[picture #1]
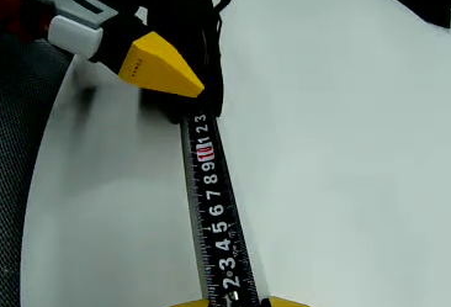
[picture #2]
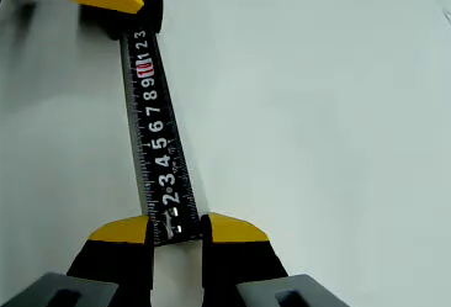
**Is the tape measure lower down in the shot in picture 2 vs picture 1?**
No.

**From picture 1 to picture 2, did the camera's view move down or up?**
Down.

